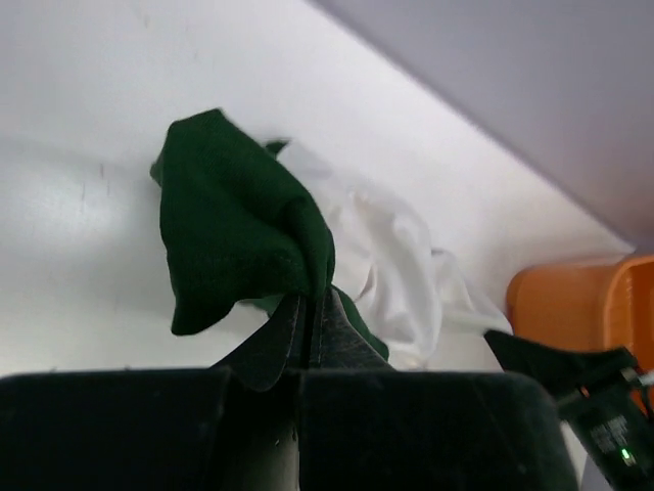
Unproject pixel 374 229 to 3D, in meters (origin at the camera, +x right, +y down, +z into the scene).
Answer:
(0.054, -0.026, 0.488)

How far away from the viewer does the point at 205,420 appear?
3.5 centimetres

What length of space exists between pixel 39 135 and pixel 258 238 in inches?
12.47

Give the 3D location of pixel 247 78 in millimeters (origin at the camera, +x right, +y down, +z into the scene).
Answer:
(-90, -190, 438)

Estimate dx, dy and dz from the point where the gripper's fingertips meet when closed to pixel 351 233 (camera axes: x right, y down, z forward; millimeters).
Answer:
(30, -36, 314)

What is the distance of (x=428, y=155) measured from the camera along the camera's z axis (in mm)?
563

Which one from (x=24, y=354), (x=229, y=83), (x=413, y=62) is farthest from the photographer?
(x=413, y=62)

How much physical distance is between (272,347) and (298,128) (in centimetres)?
41.5

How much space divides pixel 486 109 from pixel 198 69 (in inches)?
16.32

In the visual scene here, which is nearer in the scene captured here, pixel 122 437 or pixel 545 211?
pixel 122 437

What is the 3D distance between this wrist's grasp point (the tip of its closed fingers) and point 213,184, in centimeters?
6.3

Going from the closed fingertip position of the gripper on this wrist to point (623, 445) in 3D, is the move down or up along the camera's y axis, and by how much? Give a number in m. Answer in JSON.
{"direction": "down", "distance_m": 0.138}

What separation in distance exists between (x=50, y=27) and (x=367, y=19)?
34.4 centimetres

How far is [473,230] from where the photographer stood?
0.610m

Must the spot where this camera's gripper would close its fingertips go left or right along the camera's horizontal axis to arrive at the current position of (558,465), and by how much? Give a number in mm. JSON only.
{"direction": "right", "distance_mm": 23}

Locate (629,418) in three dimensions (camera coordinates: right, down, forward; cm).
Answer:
(24.1, 13.5, 31.8)

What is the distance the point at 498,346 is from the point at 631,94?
35.0 centimetres

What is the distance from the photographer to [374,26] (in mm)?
507

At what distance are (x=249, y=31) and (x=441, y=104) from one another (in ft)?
0.937

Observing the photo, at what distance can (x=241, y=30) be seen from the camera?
43.4cm

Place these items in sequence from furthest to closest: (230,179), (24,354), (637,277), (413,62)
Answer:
(637,277) > (413,62) > (24,354) > (230,179)

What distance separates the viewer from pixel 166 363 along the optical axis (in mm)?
407

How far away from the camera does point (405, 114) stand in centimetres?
54.2

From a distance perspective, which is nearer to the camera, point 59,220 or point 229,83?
point 59,220

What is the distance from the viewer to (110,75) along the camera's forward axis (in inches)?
14.80

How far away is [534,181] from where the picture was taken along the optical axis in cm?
67.7

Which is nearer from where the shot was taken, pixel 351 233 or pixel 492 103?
pixel 351 233
